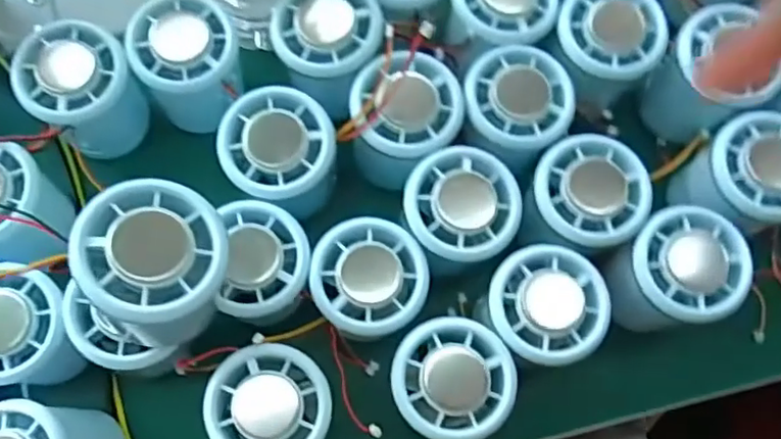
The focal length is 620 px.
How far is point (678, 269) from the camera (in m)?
0.302
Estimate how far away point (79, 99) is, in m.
0.318
